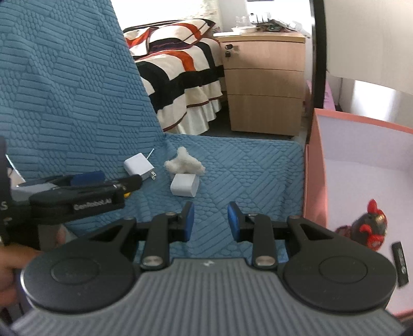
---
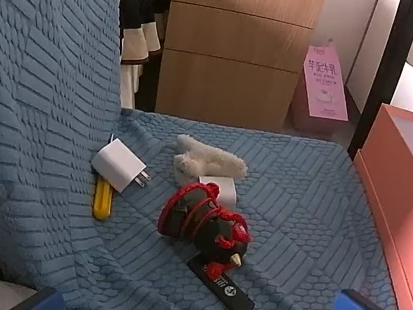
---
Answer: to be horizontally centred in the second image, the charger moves right.
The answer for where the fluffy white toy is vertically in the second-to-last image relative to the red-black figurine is up.
